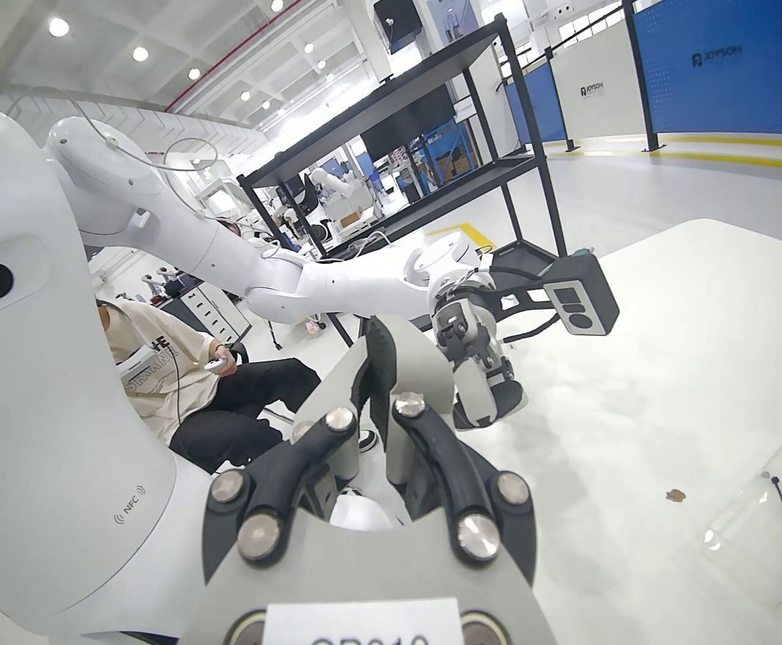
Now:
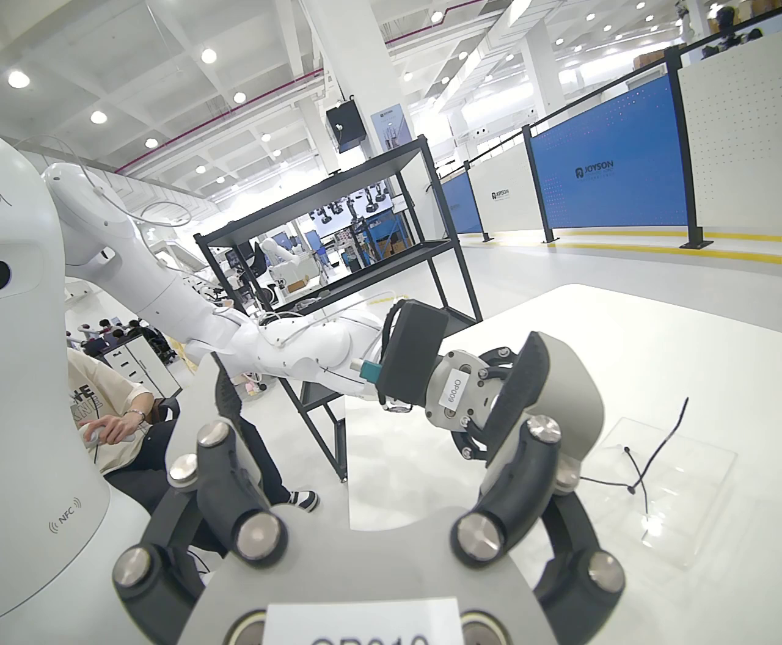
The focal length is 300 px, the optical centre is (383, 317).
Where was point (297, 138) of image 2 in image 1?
[342, 44]
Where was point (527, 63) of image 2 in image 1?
out of view
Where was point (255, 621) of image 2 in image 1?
on the gripper
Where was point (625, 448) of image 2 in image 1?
[774, 479]
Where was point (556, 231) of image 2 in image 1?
[661, 136]
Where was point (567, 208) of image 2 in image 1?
[677, 106]
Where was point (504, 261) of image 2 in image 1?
[594, 176]
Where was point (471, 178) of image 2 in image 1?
[554, 70]
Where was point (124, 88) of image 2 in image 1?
[159, 15]
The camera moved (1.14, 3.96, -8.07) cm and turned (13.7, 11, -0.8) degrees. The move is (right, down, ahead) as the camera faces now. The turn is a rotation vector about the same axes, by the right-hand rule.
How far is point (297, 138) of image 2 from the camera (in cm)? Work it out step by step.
Same point in image 1: (342, 44)
Lens distortion: too large to triangulate
Estimated depth ≈ 473.8 cm
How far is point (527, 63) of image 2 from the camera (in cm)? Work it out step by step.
Same point in image 1: out of view, so can't triangulate
Estimated depth ≈ 411.0 cm
